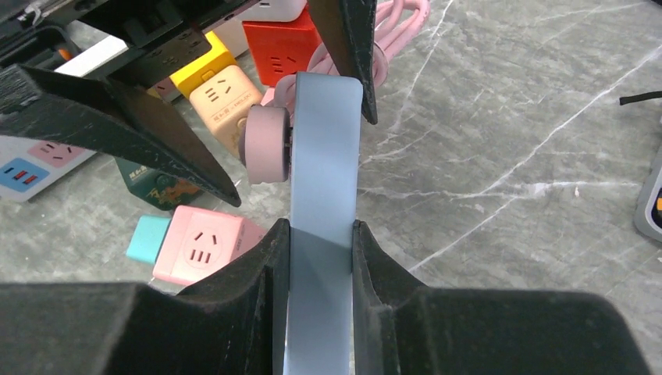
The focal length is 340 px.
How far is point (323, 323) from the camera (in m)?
0.14
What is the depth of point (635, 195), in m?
0.29
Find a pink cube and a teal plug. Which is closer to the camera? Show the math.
Pink cube: at (210, 236), depth ≈ 25.8 cm
Teal plug: at (152, 226), depth ≈ 28.9 cm
Compare the depths: 25.8 < 28.9
Closer: pink cube
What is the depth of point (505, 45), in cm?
35.4
